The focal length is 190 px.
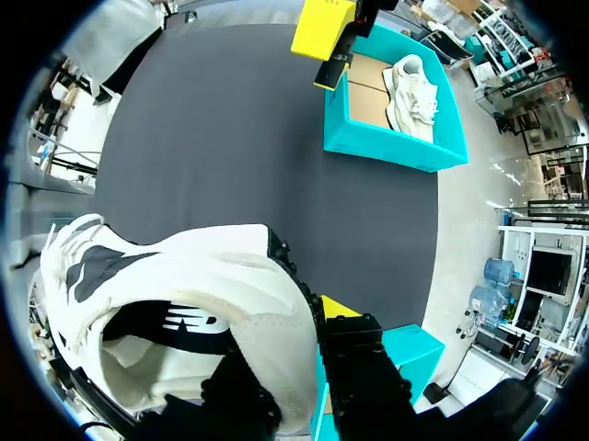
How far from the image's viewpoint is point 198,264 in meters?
0.075

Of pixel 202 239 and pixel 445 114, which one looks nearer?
pixel 202 239

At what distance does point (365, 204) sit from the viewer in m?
0.402

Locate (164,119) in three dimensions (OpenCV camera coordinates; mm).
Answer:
(-352, -263, 324)

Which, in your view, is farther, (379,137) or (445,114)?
(445,114)

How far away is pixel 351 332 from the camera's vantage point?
2.91 inches

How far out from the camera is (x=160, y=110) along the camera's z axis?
320 millimetres

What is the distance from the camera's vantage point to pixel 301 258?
38.5 cm

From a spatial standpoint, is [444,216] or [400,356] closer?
[400,356]

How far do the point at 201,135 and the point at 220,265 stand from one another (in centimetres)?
39.4

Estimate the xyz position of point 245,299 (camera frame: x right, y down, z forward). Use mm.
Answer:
(-24, 28, 68)

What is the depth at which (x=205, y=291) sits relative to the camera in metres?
0.065

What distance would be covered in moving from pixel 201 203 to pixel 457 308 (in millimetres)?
2292

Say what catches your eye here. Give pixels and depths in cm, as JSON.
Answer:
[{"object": "shoe", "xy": [176, 294], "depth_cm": 6.2}]

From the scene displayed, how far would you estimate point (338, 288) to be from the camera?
1.310 ft

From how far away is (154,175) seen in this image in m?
0.329

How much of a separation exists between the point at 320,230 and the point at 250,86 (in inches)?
14.73

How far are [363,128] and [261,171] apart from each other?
210mm
